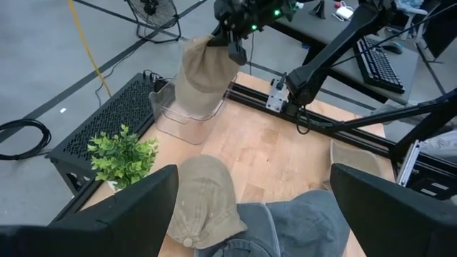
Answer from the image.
### Which direction, right or left, would a camera pan that heads away from the potted plant?
Right

### If the tan hat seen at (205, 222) started tipping sideways toward the potted plant, which side of the tan hat, left or right as the camera sees it, would need a brace?
Left

### Which of the tan hat or the potted plant has the larger y coordinate if y increases upward in the image?
The potted plant

### When a scanner sweeps this picture from top to bottom, does it reach the potted plant later than the tan hat?
No

